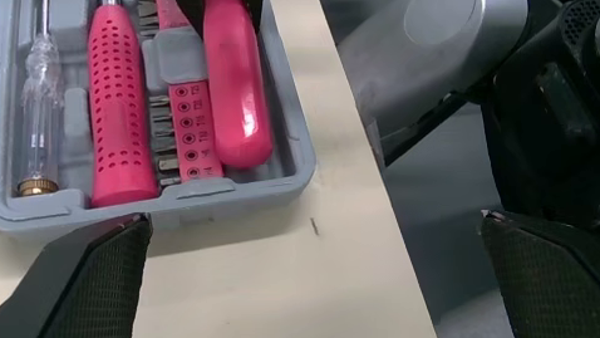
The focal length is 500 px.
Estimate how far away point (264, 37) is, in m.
0.221
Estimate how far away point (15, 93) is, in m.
0.202
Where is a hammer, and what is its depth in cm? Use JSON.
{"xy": [124, 179], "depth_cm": 18.2}
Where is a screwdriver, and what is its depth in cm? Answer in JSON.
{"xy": [239, 108], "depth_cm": 18.0}
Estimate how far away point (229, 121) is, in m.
0.179
